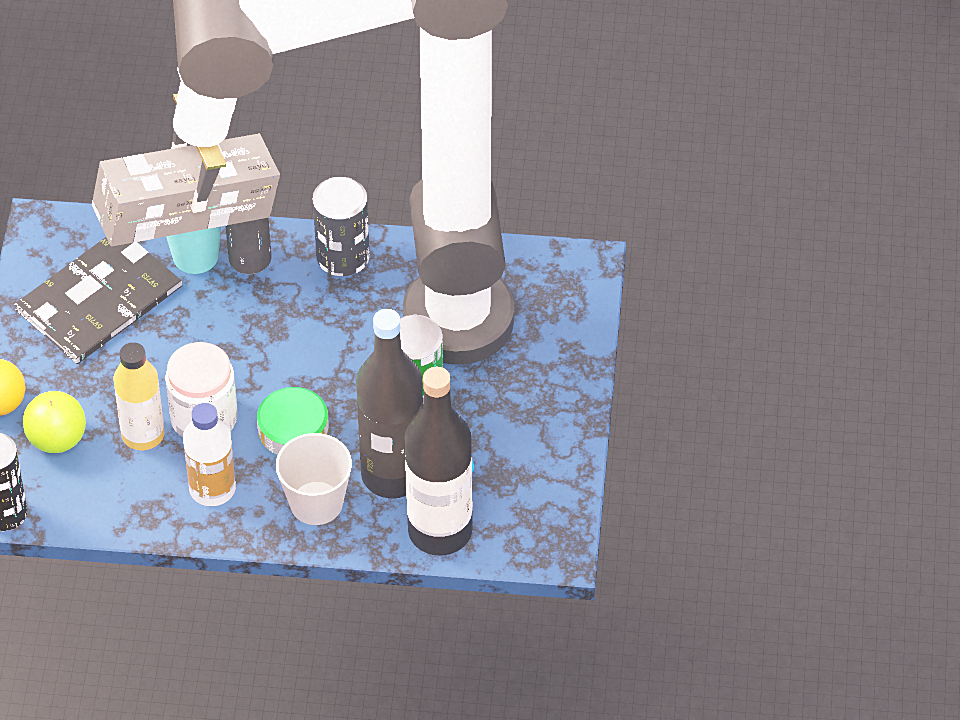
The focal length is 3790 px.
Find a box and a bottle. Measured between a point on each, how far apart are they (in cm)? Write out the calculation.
Box: at (171, 186), depth ≈ 433.4 cm
Bottle: at (438, 471), depth ≈ 430.2 cm
Gap across the image ≈ 44.6 cm
Depth gap = 433.4 - 430.2 = 3.2 cm
Distance = sqrt(gap across the image^2 + depth gap^2) = sqrt(44.6^2 + 3.2^2) = 44.7 cm
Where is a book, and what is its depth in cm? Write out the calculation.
Pixel: (97, 297)
Opposite edges: (44, 335), (151, 255)
Size in pixels = sqrt((151 - 44)^2 + (335 - 255)^2) = 134 px
Actual size ≈ 17.2 cm
Depth = focal length * actual size / size in pixels = 3790 * 17.2 / 134 = 486.5 cm
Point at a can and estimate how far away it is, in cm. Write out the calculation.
Pixel: (341, 226)
Opposite edges: (314, 228), (367, 225)
Size in pixels = sqrt((367 - 314)^2 + (228 - 225)^2) = 53 px
Actual size ≈ 6.5 cm
Depth = focal length * actual size / size in pixels = 3790 * 6.5 / 53 = 464.8 cm
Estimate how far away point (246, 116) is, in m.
5.69
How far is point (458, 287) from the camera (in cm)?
449.7
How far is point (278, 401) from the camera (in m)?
4.53
